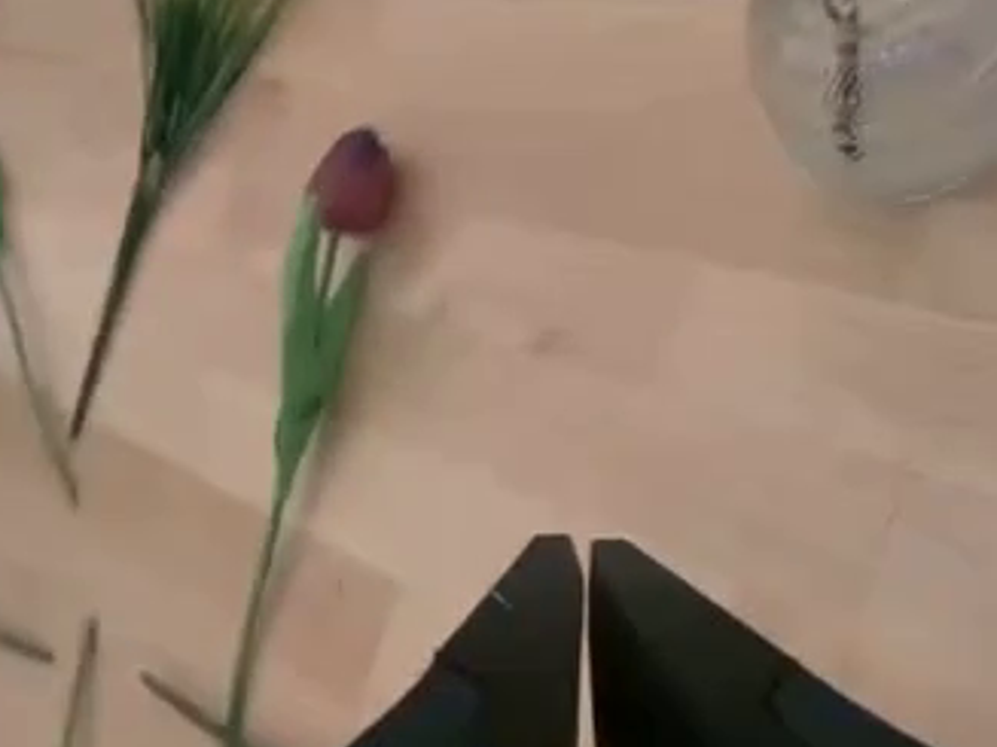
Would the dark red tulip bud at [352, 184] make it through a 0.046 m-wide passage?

Yes

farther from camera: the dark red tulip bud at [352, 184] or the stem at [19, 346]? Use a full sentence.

Ranking the dark red tulip bud at [352, 184] and the stem at [19, 346] by depth, the farther comes out as the stem.

